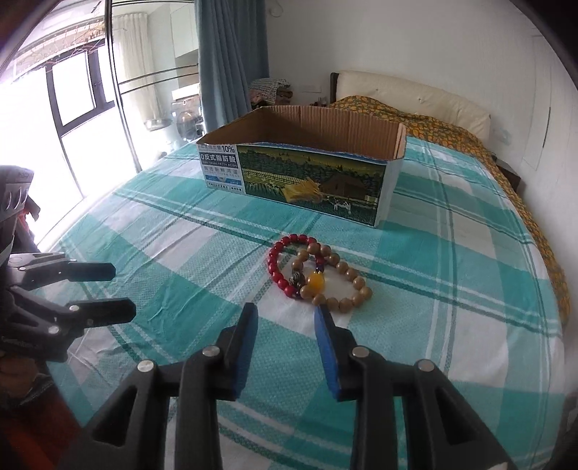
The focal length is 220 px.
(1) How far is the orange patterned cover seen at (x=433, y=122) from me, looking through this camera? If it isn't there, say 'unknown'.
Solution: roughly 145.4 cm
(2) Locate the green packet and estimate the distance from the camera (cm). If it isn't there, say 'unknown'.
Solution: unknown
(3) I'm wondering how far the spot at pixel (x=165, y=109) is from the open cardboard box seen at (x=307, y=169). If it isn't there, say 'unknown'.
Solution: roughly 318.0 cm
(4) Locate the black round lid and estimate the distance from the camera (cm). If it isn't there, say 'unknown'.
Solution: unknown
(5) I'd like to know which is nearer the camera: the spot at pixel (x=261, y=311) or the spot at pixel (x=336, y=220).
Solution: the spot at pixel (x=261, y=311)
